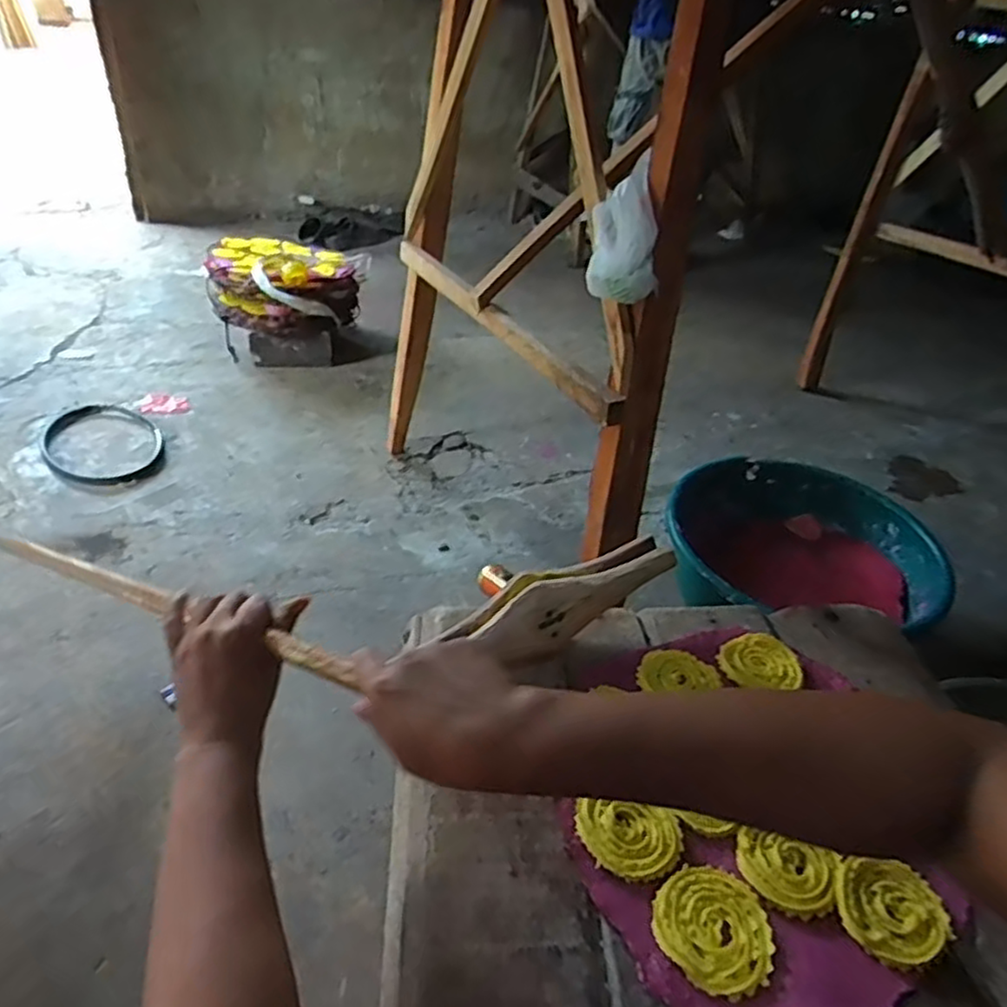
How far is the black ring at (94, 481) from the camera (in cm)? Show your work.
Opposite edges: (39, 445), (165, 445)
True size ≈ 25.4 cm
Apparent size = 165 - 39 = 126 px
Focal length ≈ 700 px
Distance from the camera = focal length × true size / apparent size = 700 × 25.4 / 126 = 141.1 cm
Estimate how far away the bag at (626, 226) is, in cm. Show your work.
Opposite edges: (646, 150), (641, 301)
True size ≈ 15.6 cm
Apparent size = √((646 - 641)² + (301 - 150)²) = 151 px
Distance from the camera = focal length × true size / apparent size = 700 × 15.6 / 151 = 72.3 cm
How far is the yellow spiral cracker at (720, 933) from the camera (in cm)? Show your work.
Opposite edges: (711, 866), (712, 996)
True size ≈ 8.9 cm
Apparent size = √((712 - 711)² + (996 - 866)²) = 130 px
Distance from the camera = focal length × true size / apparent size = 700 × 8.9 / 130 = 47.9 cm
